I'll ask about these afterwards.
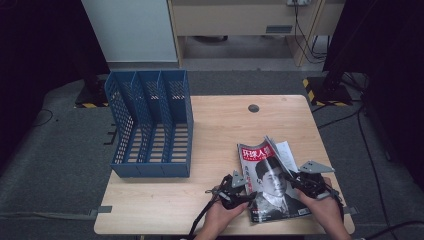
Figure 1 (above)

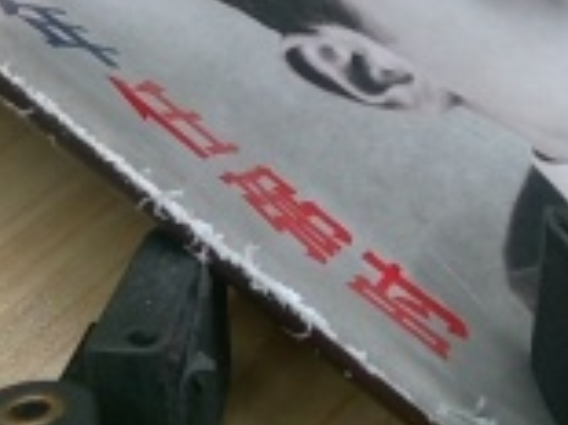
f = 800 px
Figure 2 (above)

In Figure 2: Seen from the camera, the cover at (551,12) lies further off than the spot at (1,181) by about 0.028 m.
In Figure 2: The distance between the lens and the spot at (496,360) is 0.093 m.
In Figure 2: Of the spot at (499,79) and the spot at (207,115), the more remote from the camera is the spot at (499,79).
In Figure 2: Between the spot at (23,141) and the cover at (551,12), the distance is 0.097 m.
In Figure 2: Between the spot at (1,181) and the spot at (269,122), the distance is 0.041 m.
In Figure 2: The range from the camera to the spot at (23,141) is 0.124 m.
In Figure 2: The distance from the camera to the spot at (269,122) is 0.115 m.
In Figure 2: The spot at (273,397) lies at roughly 0.108 m from the camera.
